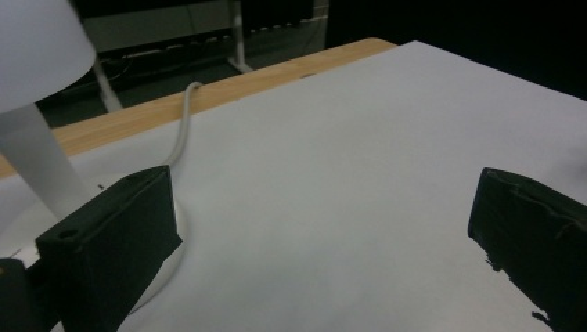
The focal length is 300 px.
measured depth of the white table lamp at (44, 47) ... 115 mm.
